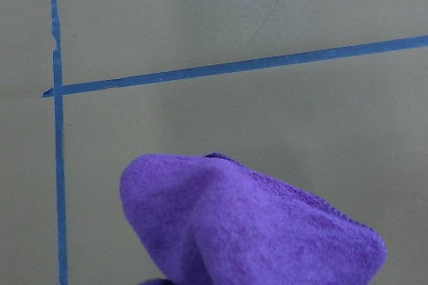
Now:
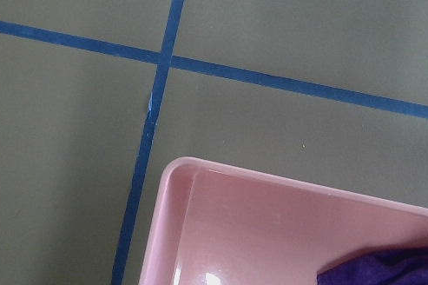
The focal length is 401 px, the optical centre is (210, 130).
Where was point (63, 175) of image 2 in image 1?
[412, 163]
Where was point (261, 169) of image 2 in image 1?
out of view
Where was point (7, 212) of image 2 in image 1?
[371, 212]
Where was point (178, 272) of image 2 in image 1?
out of view
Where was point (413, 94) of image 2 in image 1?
out of view
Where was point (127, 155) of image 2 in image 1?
out of view
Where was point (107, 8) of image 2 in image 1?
[396, 9]
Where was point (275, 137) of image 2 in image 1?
out of view
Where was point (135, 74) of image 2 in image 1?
out of view
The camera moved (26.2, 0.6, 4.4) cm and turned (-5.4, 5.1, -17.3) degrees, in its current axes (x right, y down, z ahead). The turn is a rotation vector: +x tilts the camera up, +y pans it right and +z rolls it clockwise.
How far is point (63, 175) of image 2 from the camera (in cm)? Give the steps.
Same point in image 1: (412, 163)
Lens distortion: small
Corrected for the turn = (412, 163) rotated by (5.4, -5.1, 17.3) degrees = (356, 176)
Shift in x = 356 - 63 = 293 px
Pixels from centre = 356 - 210 = 146 px
Depth = (focal length × move right - pixels from centre × move ahead) / shift = (401 × 26.2 - 146 × 4.4) / 293 = (10506.2 - 642.4) / 293 = 9863.8 / 293 = 33.7 cm
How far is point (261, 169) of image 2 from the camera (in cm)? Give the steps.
Same point in image 1: out of view, so can't triangulate
Estimated depth ≈ 32.9 cm
